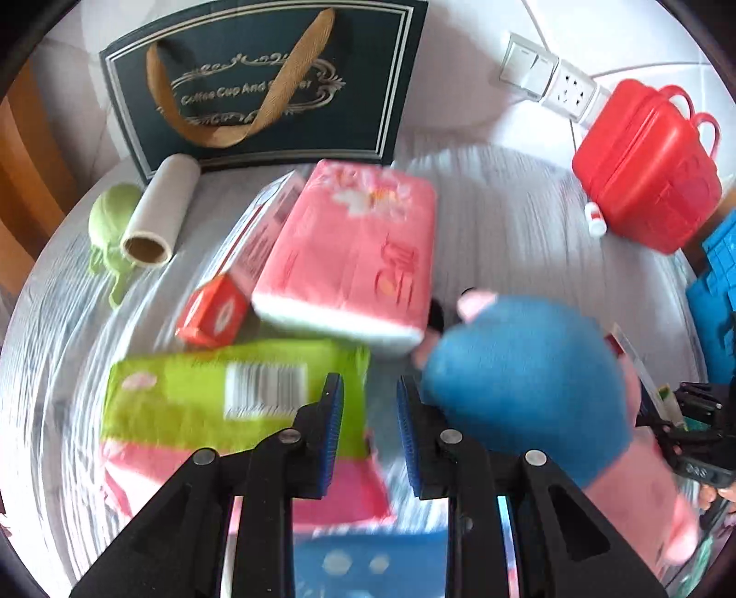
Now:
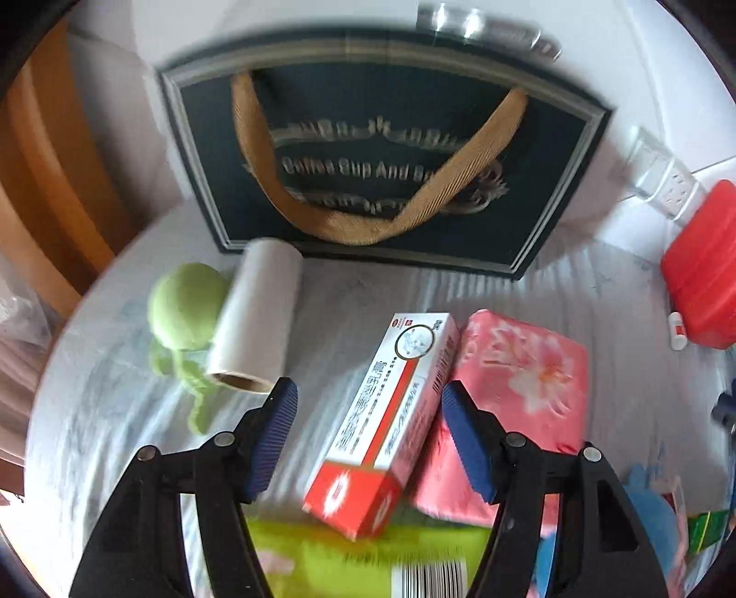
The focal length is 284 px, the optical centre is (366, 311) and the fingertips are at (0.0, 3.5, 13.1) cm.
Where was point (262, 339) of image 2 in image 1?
[160, 210]
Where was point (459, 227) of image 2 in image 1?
[313, 120]
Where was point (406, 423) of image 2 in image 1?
[246, 239]
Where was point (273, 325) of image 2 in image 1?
[170, 203]
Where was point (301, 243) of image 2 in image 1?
[199, 160]
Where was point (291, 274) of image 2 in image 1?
[187, 175]
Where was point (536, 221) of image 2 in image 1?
[383, 107]
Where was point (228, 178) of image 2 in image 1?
[148, 122]
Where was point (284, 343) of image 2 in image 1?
[178, 221]
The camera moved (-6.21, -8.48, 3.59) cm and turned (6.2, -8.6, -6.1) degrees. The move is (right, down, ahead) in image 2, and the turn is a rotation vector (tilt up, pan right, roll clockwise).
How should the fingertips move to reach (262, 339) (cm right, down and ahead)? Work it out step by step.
Same point in image 1: (160, 210)
Lens distortion: too large to triangulate
Estimated depth ~ 15.1 cm
Right of the camera ~ -5.9 cm
Down from the camera ~ 1.6 cm
From the fingertips = (right, down, depth) - fingertips = (-5.9, 1.6, 15.1) - (0.0, 3.5, 13.1) = (-5.9, -1.9, 2.0) cm
Between the fingers? no
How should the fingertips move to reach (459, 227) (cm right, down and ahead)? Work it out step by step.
Same point in image 1: (313, 120)
Lens distortion: too large to triangulate
Estimated depth ~ 18.9 cm
Right of the camera ~ 6.6 cm
Down from the camera ~ -6.0 cm
From the fingertips = (right, down, depth) - fingertips = (6.6, -6.0, 18.9) - (0.0, 3.5, 13.1) = (6.6, -9.5, 5.8) cm
Between the fingers? no
